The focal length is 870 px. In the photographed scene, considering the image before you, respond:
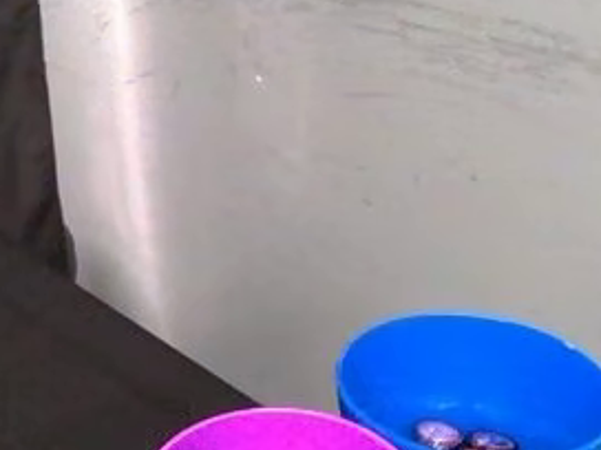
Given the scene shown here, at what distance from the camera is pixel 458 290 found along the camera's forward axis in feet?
2.375

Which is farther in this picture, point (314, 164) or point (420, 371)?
point (314, 164)

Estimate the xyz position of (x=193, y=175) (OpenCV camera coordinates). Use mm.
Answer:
(-120, -55, 963)

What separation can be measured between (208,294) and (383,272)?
295 mm

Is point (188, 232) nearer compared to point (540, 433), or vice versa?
point (540, 433)

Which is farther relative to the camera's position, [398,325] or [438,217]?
[438,217]

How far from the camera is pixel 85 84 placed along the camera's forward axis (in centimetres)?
108.2

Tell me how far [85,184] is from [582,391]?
102.0 centimetres

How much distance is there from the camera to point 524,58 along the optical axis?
620 millimetres

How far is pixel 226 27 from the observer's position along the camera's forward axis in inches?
33.33

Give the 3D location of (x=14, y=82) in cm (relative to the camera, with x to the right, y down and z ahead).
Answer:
(-28.5, -14.2, 84.7)

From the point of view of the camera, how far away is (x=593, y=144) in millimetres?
601

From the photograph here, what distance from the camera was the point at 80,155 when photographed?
3.773ft

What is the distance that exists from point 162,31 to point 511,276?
0.464m

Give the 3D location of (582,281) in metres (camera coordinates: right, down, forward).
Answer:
(0.198, 0.040, 0.638)

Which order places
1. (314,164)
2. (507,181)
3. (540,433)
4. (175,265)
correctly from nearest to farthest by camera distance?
(540,433)
(507,181)
(314,164)
(175,265)

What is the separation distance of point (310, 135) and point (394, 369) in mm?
585

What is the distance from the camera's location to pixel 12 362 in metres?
0.512

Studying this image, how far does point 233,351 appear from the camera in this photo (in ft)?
3.311

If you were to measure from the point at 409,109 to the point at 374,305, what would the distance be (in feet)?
0.635

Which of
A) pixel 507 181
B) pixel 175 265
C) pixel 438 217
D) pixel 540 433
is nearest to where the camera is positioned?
pixel 540 433

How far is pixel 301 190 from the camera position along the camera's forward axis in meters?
0.835

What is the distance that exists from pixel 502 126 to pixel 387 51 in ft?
0.386
